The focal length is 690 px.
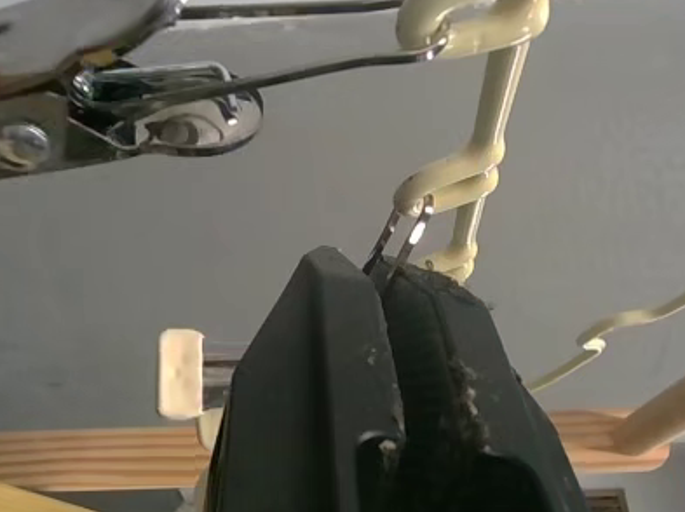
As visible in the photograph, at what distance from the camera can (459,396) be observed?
68 millimetres

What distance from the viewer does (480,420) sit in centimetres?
6.5

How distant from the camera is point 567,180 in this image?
2.514ft

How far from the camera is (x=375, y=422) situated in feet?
0.208

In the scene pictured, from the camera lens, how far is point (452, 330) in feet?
0.244

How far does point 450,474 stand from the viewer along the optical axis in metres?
0.065

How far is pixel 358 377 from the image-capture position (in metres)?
0.066

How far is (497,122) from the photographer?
116 mm

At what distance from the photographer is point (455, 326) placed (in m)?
0.075

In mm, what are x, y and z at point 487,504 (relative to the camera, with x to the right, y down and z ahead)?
(13, 23, 65)

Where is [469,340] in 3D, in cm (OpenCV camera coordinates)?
(1.3, 0.9, 7.4)
